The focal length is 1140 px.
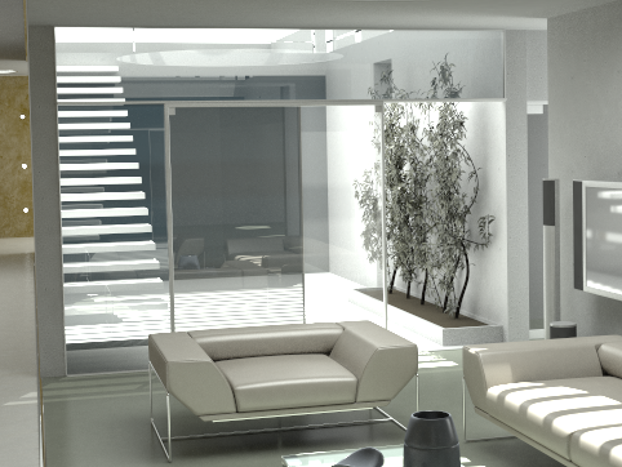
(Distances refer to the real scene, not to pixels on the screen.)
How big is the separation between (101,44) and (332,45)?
1844mm

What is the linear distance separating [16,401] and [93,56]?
8.81 feet

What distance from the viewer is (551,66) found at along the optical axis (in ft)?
28.8

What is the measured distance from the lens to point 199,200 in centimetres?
909

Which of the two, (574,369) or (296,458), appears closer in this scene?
(296,458)

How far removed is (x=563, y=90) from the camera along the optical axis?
28.3ft

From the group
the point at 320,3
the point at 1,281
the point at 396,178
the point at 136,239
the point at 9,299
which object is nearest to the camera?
the point at 320,3

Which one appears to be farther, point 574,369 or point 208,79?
point 208,79

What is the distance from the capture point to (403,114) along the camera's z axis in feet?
40.6

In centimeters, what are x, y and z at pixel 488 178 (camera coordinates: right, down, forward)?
(158, -49, 1012)

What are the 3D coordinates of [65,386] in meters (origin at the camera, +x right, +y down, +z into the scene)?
(-1.82, 1.13, 8.58)

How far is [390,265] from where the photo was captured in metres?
13.6

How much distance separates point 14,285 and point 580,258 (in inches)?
360

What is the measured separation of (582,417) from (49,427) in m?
3.50

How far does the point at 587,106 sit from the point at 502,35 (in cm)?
163

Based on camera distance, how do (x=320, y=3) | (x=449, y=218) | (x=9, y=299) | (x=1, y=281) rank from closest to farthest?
1. (x=320, y=3)
2. (x=449, y=218)
3. (x=9, y=299)
4. (x=1, y=281)

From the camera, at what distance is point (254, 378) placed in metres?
6.59

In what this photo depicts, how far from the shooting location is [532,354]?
6.46 m

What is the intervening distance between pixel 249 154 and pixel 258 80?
60 centimetres

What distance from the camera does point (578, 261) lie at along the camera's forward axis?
799 centimetres

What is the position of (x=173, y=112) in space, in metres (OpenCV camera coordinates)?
(-1.07, -0.95, 8.98)

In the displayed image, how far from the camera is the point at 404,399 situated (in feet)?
25.8

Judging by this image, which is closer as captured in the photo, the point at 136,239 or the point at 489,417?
the point at 489,417
